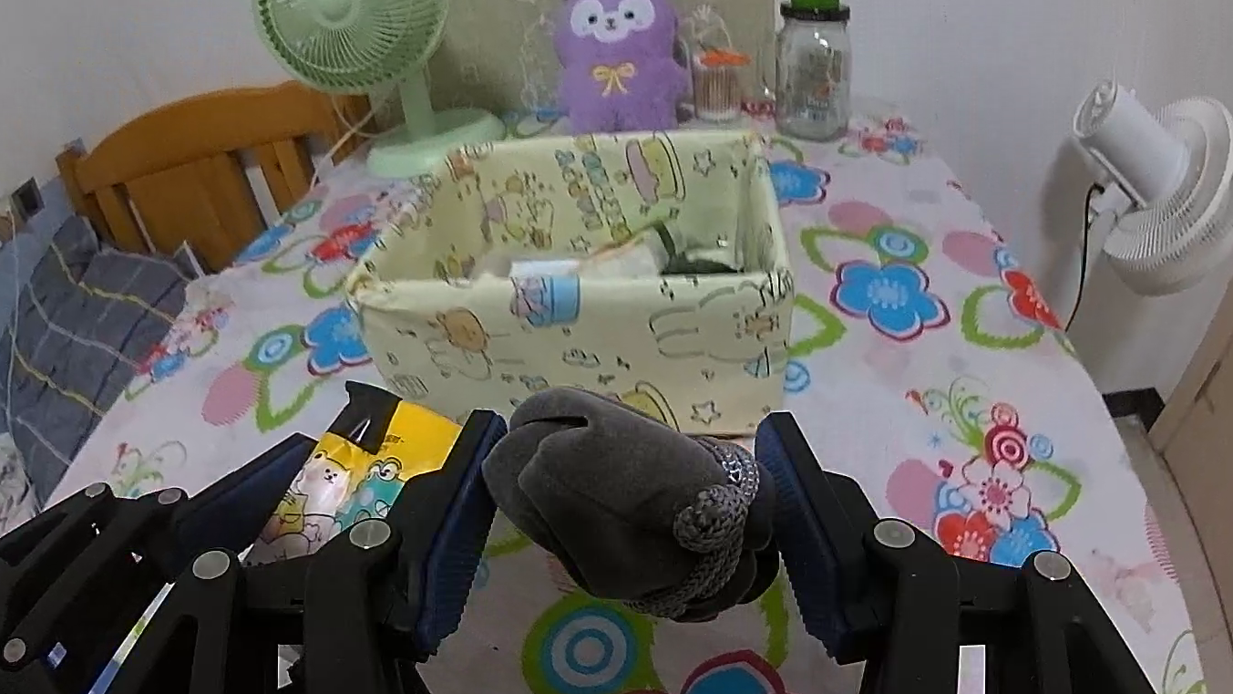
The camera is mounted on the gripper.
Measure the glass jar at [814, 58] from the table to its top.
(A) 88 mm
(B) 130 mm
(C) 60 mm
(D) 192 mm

(B)

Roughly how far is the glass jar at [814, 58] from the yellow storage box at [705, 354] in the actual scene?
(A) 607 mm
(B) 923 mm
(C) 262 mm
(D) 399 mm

(D)

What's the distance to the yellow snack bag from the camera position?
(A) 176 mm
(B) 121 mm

(B)

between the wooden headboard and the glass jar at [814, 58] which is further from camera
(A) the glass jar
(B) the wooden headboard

(B)

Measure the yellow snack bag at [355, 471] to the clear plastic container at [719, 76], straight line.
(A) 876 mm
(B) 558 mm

(B)

